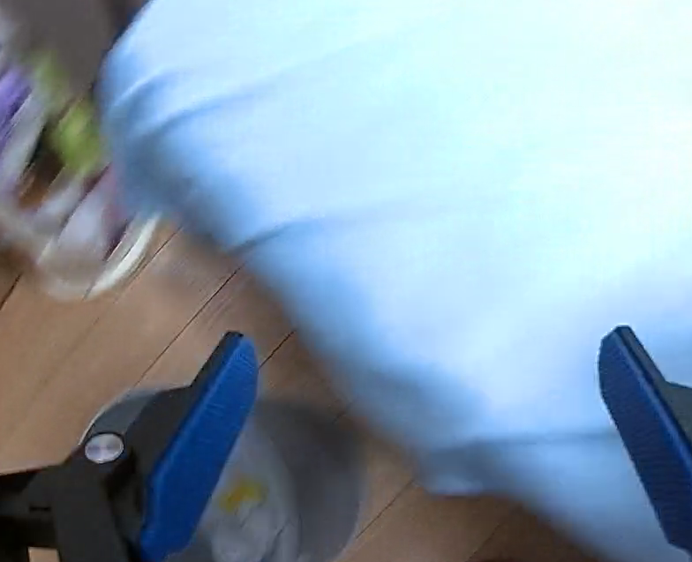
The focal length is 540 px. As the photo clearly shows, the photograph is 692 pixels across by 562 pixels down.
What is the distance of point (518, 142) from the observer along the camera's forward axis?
0.22 m

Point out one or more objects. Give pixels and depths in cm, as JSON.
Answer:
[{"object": "grey trash bin", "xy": [282, 543], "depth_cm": 61.8}]

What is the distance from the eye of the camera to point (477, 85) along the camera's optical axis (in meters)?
0.23

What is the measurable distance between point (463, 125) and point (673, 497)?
186 millimetres

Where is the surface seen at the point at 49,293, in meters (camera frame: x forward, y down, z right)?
(0.828, 0.038, -0.508)

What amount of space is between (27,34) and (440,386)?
2.030 ft

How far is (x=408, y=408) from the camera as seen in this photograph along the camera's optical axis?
9.05 inches

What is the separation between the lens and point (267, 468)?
65.4 cm

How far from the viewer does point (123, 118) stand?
1.040 ft

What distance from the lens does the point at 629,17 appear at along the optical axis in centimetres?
22.0

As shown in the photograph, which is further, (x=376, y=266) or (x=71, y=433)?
(x=71, y=433)

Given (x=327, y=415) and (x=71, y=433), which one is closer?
(x=327, y=415)

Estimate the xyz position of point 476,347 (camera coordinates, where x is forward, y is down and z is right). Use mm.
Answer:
(204, 26, 49)

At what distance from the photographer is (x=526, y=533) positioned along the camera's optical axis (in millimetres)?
605

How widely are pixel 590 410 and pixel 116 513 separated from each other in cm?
17.2

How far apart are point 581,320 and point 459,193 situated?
2.84 inches

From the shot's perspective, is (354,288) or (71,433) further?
(71,433)

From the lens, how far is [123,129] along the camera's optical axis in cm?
32.8
